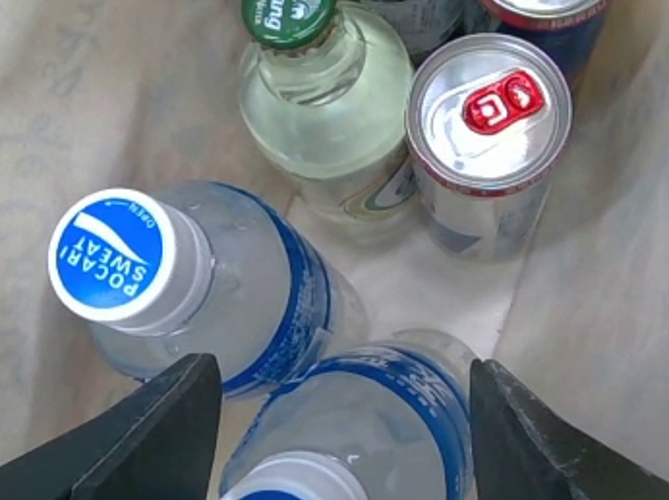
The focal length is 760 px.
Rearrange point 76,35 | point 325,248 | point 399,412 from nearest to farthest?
point 399,412 < point 76,35 < point 325,248

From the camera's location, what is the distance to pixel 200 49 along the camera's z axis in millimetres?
269

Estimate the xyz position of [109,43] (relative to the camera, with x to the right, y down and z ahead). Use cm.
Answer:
(-6.5, -6.0, 22.2)

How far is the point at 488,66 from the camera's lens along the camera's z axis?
235 mm

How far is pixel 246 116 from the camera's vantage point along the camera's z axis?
0.265 m

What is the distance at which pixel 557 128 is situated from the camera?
22.8cm

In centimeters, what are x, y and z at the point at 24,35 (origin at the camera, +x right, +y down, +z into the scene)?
(-7.6, -5.3, 18.9)

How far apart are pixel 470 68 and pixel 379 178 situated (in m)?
0.063

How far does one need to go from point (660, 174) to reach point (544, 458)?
190 mm

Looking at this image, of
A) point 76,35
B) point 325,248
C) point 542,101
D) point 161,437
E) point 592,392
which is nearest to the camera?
point 161,437

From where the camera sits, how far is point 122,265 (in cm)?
16.3

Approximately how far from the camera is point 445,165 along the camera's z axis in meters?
0.234

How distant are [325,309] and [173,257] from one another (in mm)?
87

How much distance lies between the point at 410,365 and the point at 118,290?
88mm

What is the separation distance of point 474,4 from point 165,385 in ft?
0.629

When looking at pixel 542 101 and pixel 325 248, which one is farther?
pixel 325 248

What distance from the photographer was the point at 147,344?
0.622 feet

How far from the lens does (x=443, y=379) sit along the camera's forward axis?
0.226 metres

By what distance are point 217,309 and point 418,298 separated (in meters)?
0.179

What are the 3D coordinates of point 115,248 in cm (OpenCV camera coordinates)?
(-4.7, 0.0, 16.4)

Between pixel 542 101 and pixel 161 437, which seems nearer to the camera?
pixel 161 437

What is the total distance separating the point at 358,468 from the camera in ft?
0.554

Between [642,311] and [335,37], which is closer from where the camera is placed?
[335,37]
